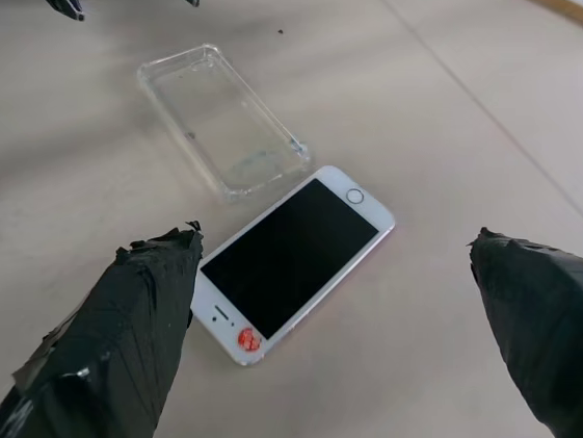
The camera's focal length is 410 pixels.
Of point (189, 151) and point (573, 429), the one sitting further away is point (189, 151).
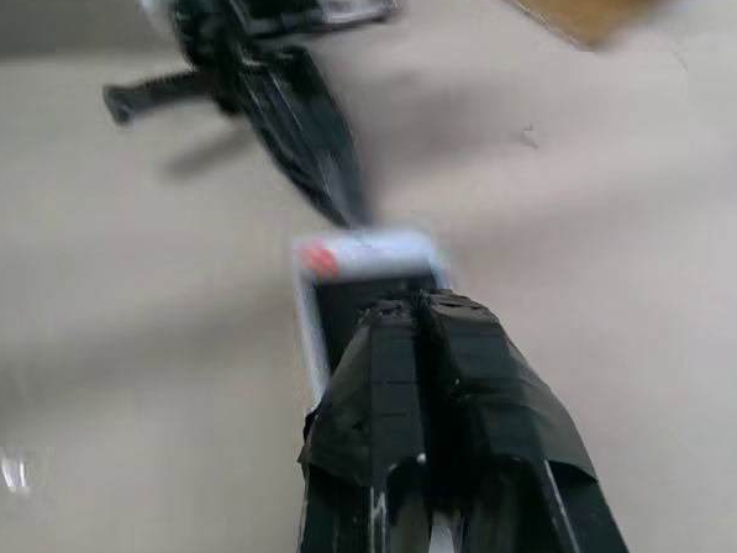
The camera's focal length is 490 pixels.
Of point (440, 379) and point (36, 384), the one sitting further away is point (36, 384).
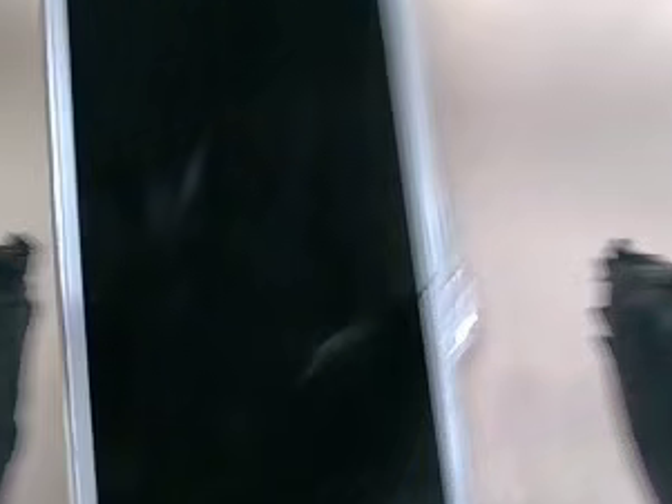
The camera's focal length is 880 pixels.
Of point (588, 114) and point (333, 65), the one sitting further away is point (588, 114).
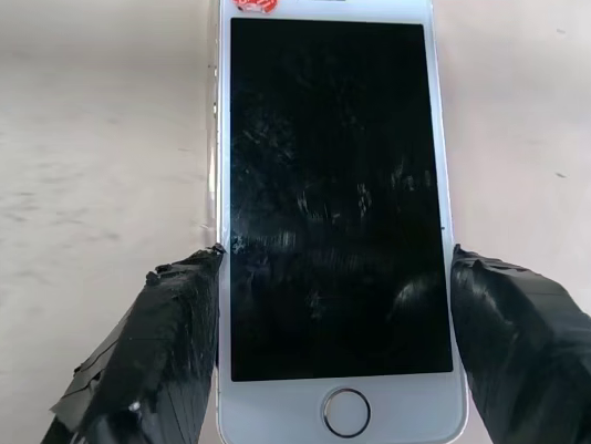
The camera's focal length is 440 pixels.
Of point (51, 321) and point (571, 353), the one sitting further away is point (51, 321).
